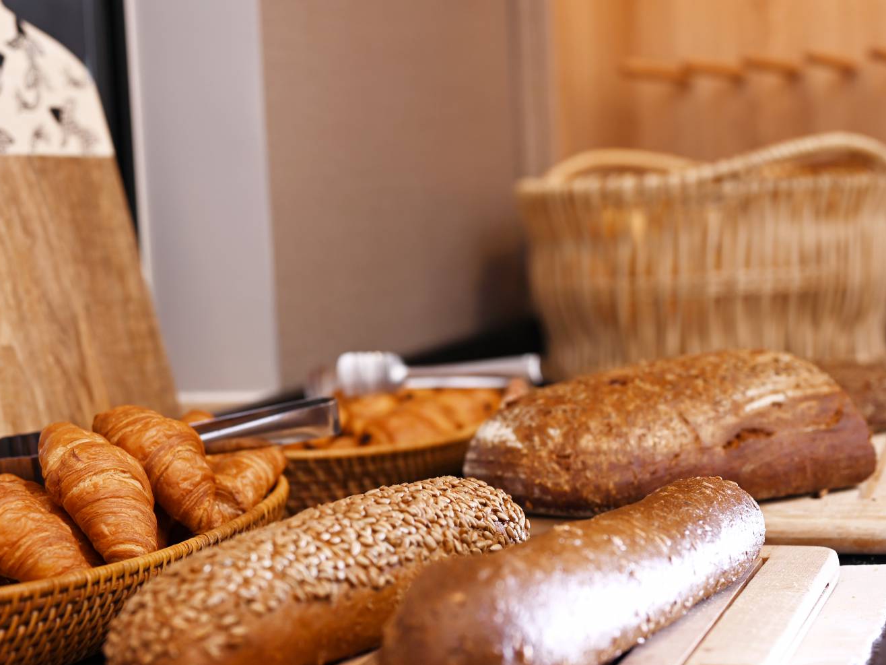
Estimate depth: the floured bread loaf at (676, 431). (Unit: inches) ~51.3 in
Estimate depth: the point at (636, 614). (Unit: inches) ~37.1 in
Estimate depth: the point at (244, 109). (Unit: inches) ~67.8 in
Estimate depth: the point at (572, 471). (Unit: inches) ~50.5 in
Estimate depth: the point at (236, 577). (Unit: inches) ~36.3 in
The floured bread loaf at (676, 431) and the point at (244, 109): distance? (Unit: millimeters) ~604 mm
